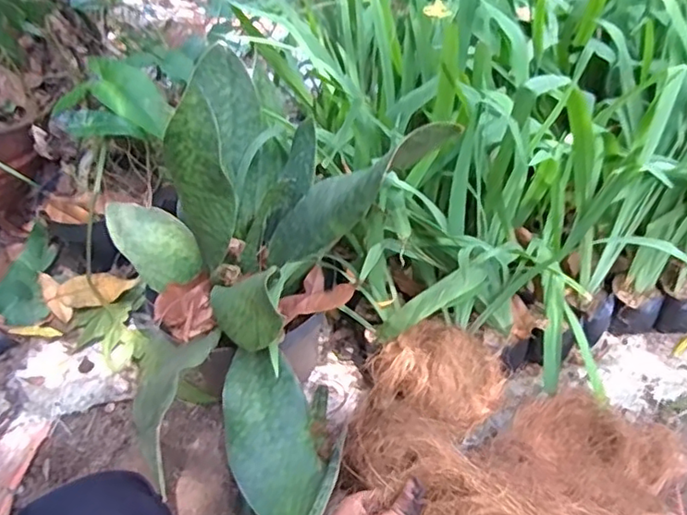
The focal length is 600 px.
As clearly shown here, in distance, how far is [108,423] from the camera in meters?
0.92

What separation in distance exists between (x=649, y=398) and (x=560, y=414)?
218 millimetres

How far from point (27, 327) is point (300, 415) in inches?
24.39

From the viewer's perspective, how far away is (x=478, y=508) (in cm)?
38.6

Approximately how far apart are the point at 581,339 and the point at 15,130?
1050 mm

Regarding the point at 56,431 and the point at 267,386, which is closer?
the point at 267,386

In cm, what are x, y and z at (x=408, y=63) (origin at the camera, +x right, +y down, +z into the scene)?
(10.4, -31.3, 103.4)

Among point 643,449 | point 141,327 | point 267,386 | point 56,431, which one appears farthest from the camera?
point 141,327

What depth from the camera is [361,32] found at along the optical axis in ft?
3.50

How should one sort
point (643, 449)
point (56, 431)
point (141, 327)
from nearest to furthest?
1. point (643, 449)
2. point (56, 431)
3. point (141, 327)

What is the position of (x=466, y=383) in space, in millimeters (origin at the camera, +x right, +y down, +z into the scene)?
(169, 175, 818)

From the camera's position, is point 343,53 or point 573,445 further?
point 343,53

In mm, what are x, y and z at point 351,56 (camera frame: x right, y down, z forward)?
(13, -341, 1089)

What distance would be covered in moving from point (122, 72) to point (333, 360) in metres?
0.61

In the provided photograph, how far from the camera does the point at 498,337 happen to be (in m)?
0.94

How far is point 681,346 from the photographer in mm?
1004

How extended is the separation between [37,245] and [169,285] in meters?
0.44

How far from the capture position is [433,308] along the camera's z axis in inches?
32.62

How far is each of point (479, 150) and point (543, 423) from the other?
0.38 meters

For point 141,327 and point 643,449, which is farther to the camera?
point 141,327

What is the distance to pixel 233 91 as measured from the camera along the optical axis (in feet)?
2.60

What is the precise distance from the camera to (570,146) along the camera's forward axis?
857 mm

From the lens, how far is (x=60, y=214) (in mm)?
1047
